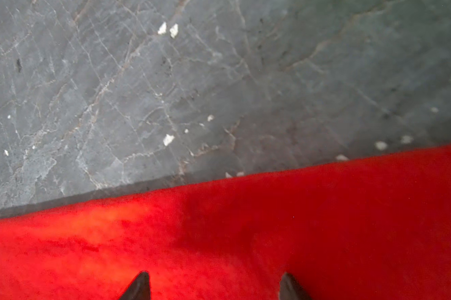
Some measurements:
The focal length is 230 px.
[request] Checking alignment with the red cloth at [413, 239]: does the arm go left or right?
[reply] right
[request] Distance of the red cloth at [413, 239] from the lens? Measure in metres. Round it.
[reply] 0.08
